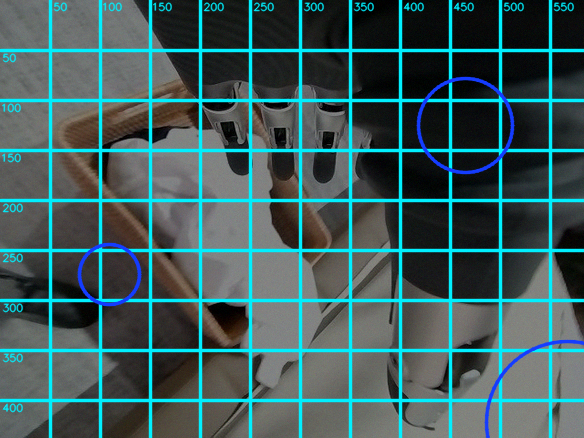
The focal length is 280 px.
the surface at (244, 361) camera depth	455 mm.
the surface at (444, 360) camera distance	76 mm.
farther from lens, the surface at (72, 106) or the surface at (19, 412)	The surface at (72, 106).
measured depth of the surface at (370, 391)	407 mm.
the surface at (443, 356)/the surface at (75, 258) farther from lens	The surface at (75, 258).
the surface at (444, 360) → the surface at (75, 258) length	646 mm.
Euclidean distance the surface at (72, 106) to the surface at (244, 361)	593 mm.
